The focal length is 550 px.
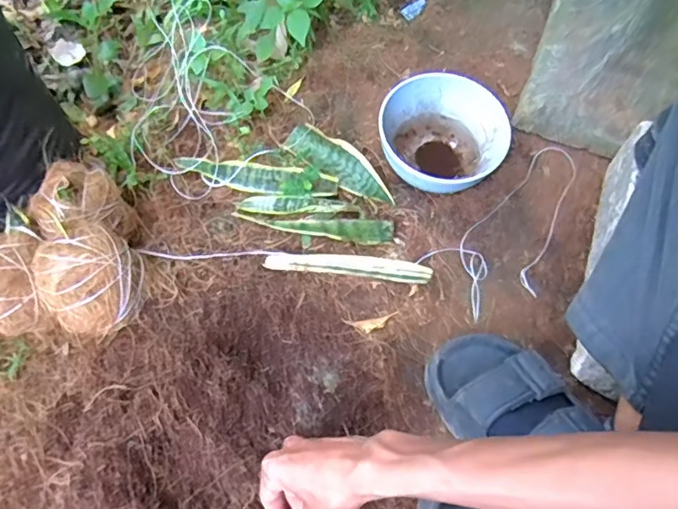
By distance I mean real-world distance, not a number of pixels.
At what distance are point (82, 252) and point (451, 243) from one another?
0.398 m

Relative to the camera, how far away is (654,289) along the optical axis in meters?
0.376

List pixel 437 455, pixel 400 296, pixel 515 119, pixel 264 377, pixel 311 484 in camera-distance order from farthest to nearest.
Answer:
pixel 515 119
pixel 400 296
pixel 264 377
pixel 311 484
pixel 437 455

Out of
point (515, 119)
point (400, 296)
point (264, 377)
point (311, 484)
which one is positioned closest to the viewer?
point (311, 484)

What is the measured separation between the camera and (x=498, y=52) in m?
0.786

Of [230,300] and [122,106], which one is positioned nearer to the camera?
[230,300]

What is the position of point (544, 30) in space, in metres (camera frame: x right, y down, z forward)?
(0.297, -0.324, 0.789)

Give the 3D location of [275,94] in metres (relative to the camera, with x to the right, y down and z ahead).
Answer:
(-0.085, -0.215, 0.732)

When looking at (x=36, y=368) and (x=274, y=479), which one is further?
(x=36, y=368)

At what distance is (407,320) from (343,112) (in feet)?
0.962

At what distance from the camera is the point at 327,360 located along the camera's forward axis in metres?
0.585

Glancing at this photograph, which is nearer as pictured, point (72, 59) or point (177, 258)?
point (177, 258)

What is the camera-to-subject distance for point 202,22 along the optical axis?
0.747 m

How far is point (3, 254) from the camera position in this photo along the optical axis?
52.9 cm

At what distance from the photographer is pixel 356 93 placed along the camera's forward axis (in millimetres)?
737

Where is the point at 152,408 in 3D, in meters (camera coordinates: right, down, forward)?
(-0.171, 0.142, 0.502)

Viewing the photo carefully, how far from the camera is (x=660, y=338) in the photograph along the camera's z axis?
37.3cm

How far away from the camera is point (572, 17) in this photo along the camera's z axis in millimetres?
773

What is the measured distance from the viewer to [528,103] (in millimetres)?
696

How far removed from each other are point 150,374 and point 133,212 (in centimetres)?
19.4

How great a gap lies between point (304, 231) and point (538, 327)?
0.933 ft

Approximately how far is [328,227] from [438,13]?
41.3cm

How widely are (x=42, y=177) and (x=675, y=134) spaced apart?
22.49 inches
